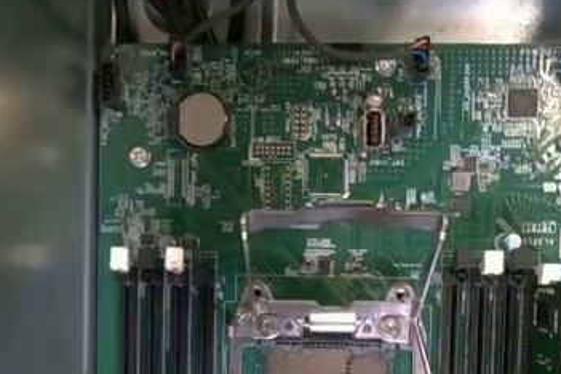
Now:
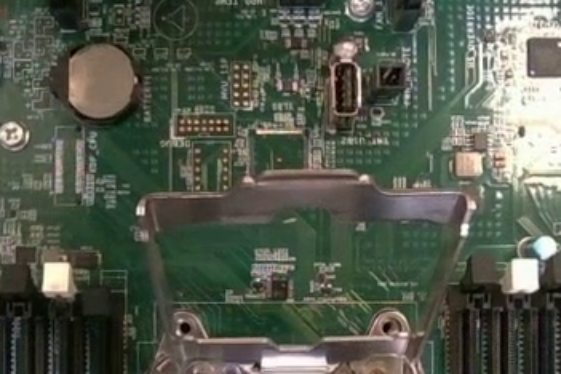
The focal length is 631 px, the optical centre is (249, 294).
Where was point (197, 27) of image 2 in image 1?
[269, 79]
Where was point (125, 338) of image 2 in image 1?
[215, 298]
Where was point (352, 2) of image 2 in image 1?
[380, 63]
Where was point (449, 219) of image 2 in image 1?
[435, 229]
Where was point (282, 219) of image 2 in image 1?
[326, 225]
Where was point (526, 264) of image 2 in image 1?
[495, 255]
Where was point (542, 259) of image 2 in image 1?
[508, 251]
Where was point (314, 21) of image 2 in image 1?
[353, 75]
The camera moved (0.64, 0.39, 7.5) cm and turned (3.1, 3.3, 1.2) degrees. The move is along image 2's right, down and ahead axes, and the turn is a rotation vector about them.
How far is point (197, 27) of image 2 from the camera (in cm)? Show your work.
Match in image 1: (269, 79)
Lens distortion: small
Without the rotation = (269, 79) rotated by (-3.1, -3.3, -1.2) degrees = (229, 116)
Shift in y = 116 - 27 = 89 px
Pixels from centre = 116 - 294 = -178 px
Depth = (focal length · move down - pixels from centre · move ahead) / shift = (631 · 0.39 - (-178) · 7.5) / 89 = (246.09 - (-1335)) / 89 = 1581.09 / 89 = 17.8 cm
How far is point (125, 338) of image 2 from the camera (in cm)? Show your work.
Match in image 1: (215, 298)
Lens distortion: small
Without the rotation = (215, 298) rotated by (-3.1, -3.3, -1.2) degrees = (179, 333)
Shift in x = 179 - 125 = 54 px
Pixels from centre = 179 - 249 = -70 px
Depth = (focal length · move right - pixels from centre · move ahead) / shift = (631 · 0.64 - (-70) · 7.5) / 54 = (403.84 - (-525)) / 54 = 928.84 / 54 = 17.2 cm
